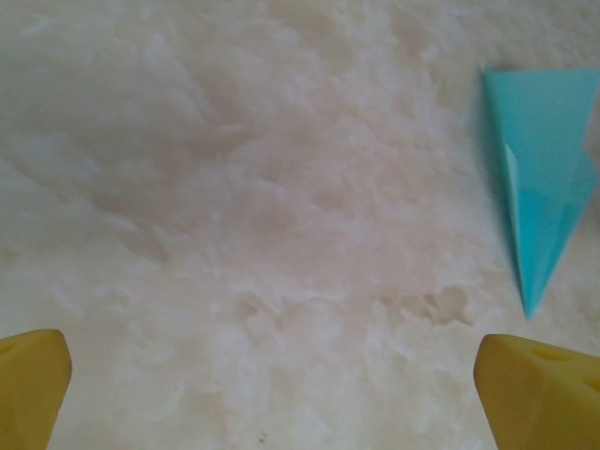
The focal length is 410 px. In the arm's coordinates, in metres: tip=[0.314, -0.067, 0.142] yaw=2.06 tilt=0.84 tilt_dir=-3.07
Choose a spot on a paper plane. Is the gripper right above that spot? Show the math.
Paper plane: pixel (539, 108)
Spot straight below the gripper: (165, 339)
Offset right in the image ≈ 0.265 m
Offset up in the image ≈ 0.173 m
Image right, in the arm's axes = (cos(yaw), sin(yaw)) = (cos(2.06), sin(2.06)) = (-0.470, 0.883)
Image up, in the arm's axes = (-sin(yaw), cos(yaw)) = (-0.883, -0.470)
Move = offset right × image right + offset up × image up = 0.265 × (-0.470, 0.883) + 0.173 × (-0.883, -0.470) = (-0.277, 0.153) m
Target = tip + move = (0.314, -0.067) + (-0.277, 0.153) = (0.037, 0.086) m
Length of the move = √((-0.277)² + 0.153²) = 0.316 m
Lined up (within 0.02 m)? 0.316 ≥ 0.02, so no
